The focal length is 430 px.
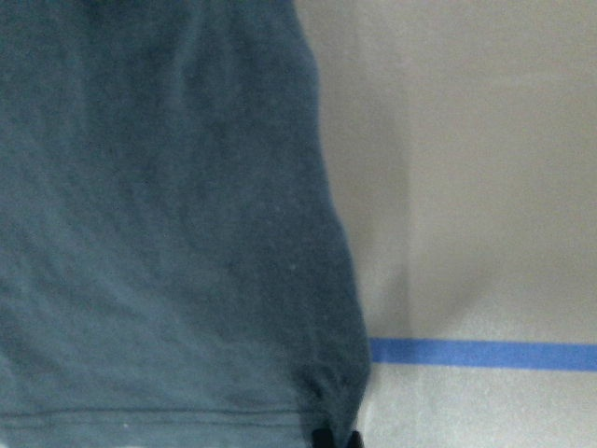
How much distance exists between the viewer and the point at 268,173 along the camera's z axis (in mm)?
117

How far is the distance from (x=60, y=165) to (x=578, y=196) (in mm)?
141

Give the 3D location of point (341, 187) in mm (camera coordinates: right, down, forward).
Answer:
(11, -10, 117)

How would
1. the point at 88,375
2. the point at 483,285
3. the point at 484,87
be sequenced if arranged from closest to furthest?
the point at 484,87 < the point at 483,285 < the point at 88,375

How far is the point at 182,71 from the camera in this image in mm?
108

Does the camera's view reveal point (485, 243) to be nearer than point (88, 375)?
Yes

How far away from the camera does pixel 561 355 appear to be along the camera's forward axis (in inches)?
5.02

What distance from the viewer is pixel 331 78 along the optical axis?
0.106 metres

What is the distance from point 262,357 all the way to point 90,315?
0.199 feet

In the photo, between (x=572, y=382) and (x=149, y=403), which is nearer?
(x=572, y=382)

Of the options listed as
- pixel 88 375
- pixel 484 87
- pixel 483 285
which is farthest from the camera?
pixel 88 375

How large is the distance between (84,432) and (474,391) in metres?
0.150

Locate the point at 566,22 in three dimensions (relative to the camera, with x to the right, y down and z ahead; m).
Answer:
(0.058, -0.043, 0.093)

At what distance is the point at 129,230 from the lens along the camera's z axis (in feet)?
0.419

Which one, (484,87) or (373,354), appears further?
(373,354)

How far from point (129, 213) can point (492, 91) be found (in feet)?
0.336

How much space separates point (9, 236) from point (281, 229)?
0.299 ft

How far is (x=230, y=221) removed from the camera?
0.123m

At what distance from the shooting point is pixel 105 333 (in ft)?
0.489

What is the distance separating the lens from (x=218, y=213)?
12.2cm

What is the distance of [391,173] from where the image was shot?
114 millimetres

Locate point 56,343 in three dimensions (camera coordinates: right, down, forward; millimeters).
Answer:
(-88, 44, 156)

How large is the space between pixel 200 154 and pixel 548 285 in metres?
0.102
